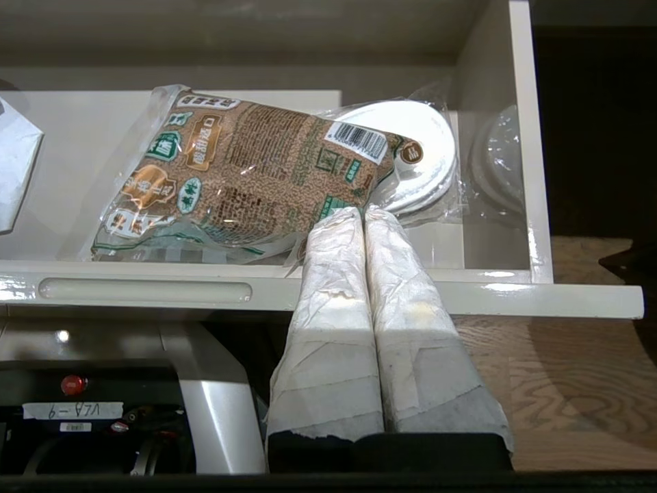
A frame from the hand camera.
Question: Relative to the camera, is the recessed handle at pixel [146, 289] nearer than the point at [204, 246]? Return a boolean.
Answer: true

